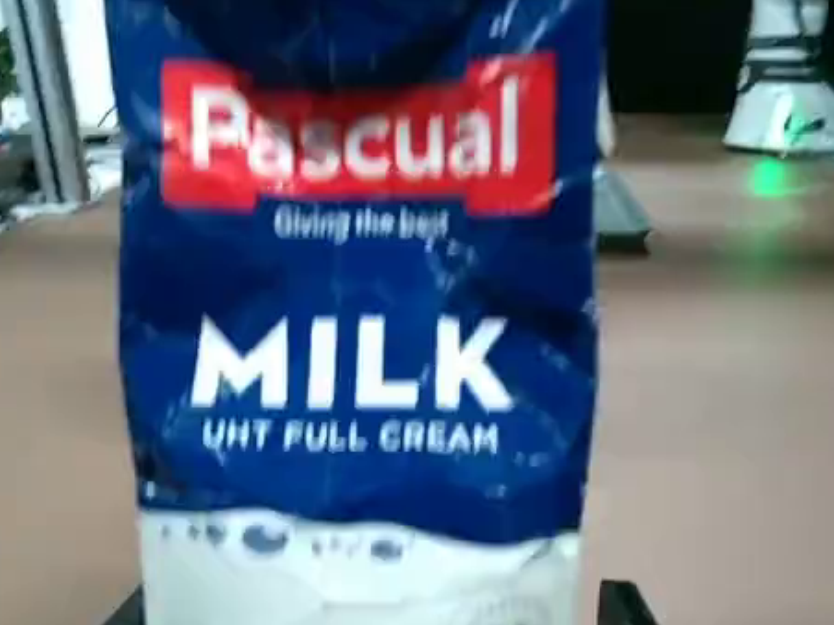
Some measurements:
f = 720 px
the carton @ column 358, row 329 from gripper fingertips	8.1 centimetres
